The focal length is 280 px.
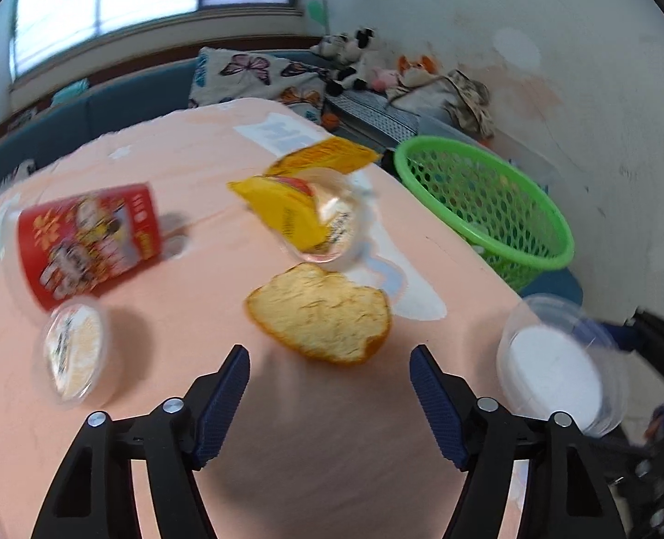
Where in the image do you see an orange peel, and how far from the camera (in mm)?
[324, 318], 152 mm

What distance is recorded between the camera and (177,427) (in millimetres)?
61

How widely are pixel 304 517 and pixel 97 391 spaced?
0.13 m

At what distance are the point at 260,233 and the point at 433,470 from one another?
0.20 m

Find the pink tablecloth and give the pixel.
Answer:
(167, 347)

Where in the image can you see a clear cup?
(341, 201)

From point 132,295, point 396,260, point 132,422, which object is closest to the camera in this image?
point 132,422

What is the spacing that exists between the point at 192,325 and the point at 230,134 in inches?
11.96

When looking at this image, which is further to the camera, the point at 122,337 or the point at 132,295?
the point at 132,295

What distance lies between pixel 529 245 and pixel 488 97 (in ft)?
2.46

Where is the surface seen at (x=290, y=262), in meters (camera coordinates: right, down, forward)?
(-0.029, -0.005, 0.200)

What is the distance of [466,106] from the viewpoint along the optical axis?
0.79m

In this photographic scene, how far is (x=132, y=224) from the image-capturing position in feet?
0.48

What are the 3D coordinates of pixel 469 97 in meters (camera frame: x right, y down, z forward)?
(0.472, -0.594, 0.763)

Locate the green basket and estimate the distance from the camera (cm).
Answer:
[481,203], 43.9 cm

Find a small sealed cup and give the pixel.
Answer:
(74, 354)

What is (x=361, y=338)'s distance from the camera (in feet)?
0.47

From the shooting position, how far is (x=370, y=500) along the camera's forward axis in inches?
4.04

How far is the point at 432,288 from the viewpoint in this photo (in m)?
0.20

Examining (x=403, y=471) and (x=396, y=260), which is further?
(x=396, y=260)

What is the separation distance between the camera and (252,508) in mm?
93

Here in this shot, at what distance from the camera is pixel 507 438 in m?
0.06

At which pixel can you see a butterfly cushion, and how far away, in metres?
(254, 73), 0.915 metres
